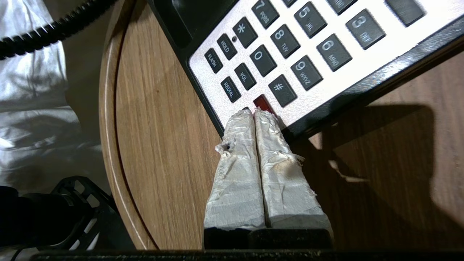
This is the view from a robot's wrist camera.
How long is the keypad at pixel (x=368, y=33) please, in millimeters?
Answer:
approximately 15 millimeters
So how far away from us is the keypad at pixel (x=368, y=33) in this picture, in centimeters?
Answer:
approximately 9.8 centimeters
